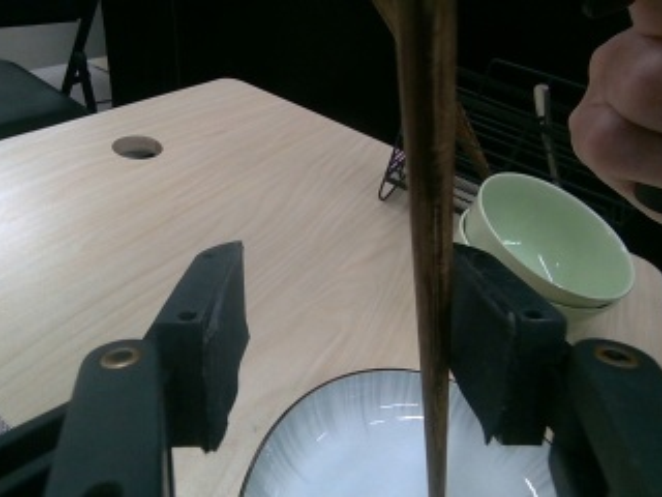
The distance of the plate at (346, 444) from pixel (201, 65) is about 1465 mm.
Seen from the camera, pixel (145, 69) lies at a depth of 1428 mm.
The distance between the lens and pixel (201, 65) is 1444 mm.
